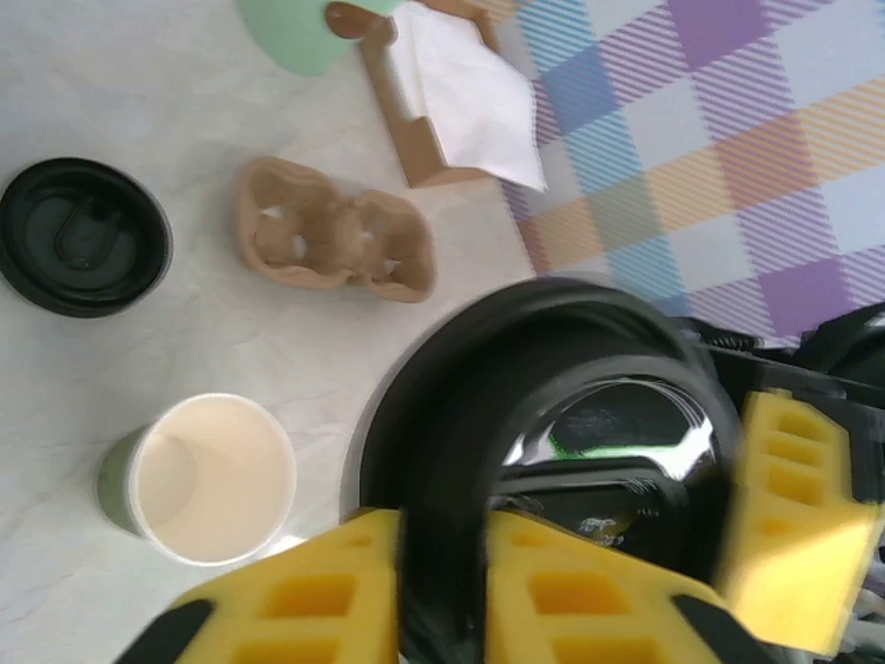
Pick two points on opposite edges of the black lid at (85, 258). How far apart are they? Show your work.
Real span ~ 9.2 cm
Opposite edges: (85, 161), (85, 317)
Apparent span = 317 - 161 = 156 px
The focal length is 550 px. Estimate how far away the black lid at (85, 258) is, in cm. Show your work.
Distance = focal length * real span / apparent span = 550 * 9.2 / 156 = 32.4 cm
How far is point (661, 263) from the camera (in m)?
0.75
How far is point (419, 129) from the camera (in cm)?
58.0
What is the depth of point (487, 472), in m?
0.09
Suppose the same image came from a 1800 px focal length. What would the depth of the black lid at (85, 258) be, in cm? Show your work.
Distance = focal length * real span / apparent span = 1800 * 9.2 / 156 = 106.2 cm
